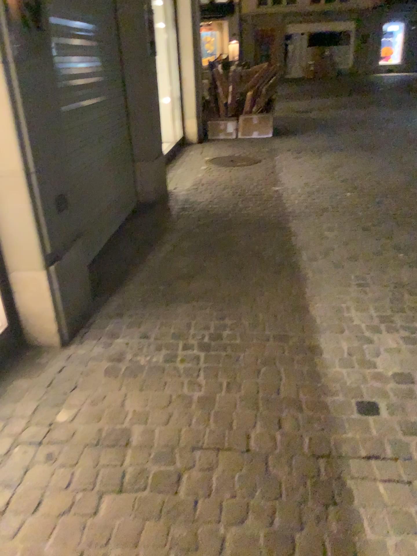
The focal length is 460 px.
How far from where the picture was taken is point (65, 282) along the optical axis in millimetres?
2453

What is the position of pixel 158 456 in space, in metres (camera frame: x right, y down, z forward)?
(-0.18, 0.69, 1.72)

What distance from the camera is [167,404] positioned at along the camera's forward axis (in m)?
1.98

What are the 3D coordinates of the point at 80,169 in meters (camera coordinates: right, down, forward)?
(-0.89, -0.71, 3.21)

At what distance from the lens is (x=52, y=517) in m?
1.50

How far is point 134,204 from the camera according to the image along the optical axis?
14.8 feet

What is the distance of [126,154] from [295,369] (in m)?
2.92

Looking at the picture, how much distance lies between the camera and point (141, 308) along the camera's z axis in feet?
8.99

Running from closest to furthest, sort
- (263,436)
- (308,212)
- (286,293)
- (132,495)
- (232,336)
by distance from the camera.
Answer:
(132,495) → (263,436) → (232,336) → (286,293) → (308,212)

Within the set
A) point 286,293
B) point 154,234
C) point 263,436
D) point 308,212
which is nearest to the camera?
point 263,436

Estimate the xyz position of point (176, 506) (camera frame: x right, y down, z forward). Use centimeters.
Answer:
(-10, 77, 152)

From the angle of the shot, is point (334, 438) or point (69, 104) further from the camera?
point (69, 104)

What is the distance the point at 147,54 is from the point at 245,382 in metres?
3.35

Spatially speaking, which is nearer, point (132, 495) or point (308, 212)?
point (132, 495)

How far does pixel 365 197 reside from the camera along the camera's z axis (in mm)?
4699

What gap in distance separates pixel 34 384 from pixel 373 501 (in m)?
1.48

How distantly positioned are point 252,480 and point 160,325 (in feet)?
3.68

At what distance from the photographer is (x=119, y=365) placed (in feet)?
7.35

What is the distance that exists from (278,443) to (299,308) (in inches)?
42.7

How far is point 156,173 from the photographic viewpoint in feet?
15.3

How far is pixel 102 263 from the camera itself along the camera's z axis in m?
3.35

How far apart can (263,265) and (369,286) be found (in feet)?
2.41

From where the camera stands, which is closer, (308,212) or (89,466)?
(89,466)
